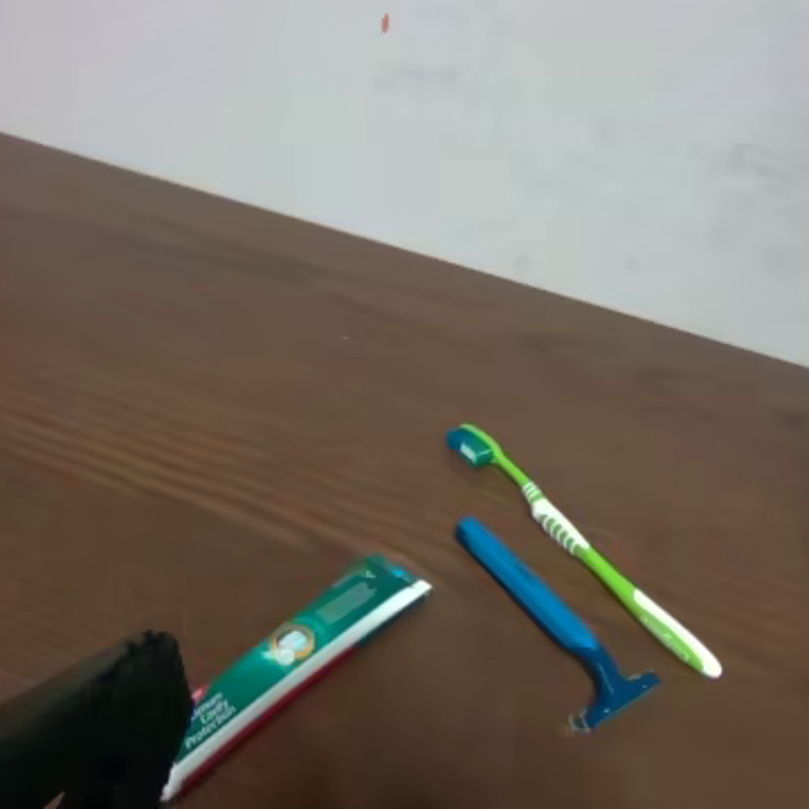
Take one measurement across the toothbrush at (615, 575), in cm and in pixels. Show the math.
Real size ≈ 18.3 cm
Edge pixels: (456, 428), (720, 673)
Size in the image = √((720 - 456)² + (673 - 428)²) = 360 px
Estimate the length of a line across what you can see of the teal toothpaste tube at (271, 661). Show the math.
Real size ≈ 2.0 cm
Edge pixels: (259, 645), (295, 691)
Size in the image = √((295 - 259)² + (691 - 645)²) = 58 px
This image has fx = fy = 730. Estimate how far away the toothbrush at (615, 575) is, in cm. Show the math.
Distance from the camera = focal length × real size / size in the image = 730 × 18.3 / 360 = 37.1 cm
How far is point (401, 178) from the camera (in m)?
0.589
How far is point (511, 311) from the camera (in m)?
0.571
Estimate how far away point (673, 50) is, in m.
0.511
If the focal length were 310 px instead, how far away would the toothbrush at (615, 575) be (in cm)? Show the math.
Distance from the camera = focal length × real size / size in the image = 310 × 18.3 / 360 = 15.8 cm
